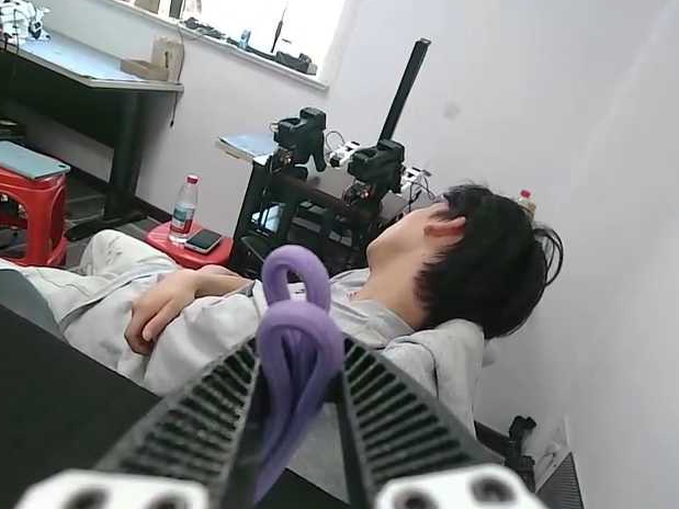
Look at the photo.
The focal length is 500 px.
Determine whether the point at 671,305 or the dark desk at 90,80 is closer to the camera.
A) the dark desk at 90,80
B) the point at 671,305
B
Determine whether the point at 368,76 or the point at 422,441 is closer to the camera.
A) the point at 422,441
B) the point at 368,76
A
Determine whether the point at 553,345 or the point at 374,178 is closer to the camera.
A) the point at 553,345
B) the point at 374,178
B
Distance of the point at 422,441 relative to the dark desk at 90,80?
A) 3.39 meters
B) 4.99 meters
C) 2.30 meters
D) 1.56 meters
C
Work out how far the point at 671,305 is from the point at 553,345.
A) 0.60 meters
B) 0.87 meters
A
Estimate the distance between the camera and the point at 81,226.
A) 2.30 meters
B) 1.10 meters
A
